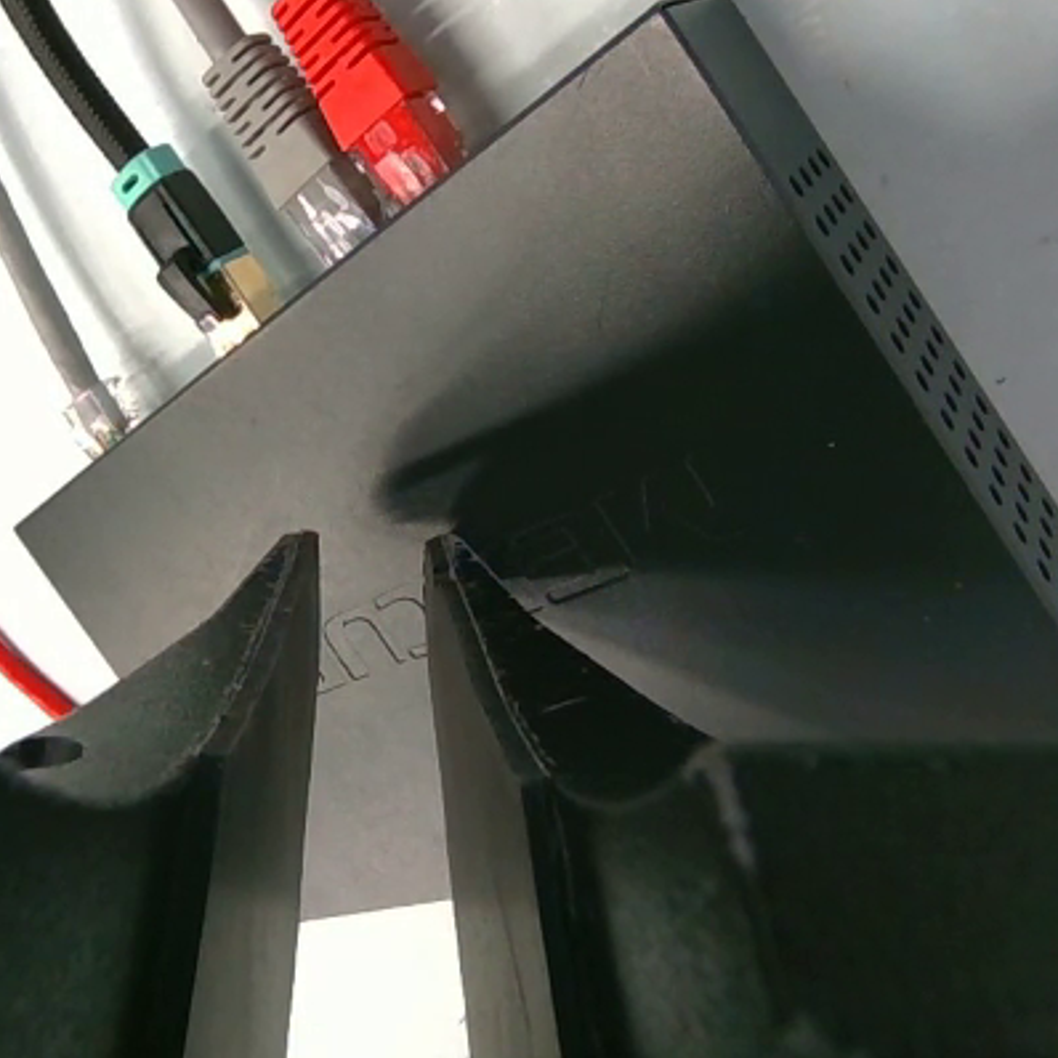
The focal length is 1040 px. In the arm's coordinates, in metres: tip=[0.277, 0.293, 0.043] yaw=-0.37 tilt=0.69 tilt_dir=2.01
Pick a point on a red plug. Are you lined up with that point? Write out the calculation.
Red plug: pixel (373, 83)
Going straight down, the gripper lands at: (400, 530)
Offset right in the picture ~ -0.008 m
Offset up in the picture ~ 0.062 m
Picture right, in the arm's axes = (cos(yaw), sin(yaw)) = (cos(-0.37), sin(-0.37)) = (0.932, -0.362)
Picture up, in the arm's axes = (-sin(yaw), cos(yaw)) = (0.362, 0.932)
Move = offset right * picture right + offset up * picture up = -0.008 * (0.932, -0.362) + 0.062 * (0.362, 0.932) = (0.015, 0.061) m
Goal = tip + move = (0.277, 0.293) + (0.015, 0.061) = (0.292, 0.354) m
Distance to move = sqrt(0.015**2 + 0.061**2) = 0.063 m
Lined up (within 0.02 m)? 0.063 >= 0.02, so no
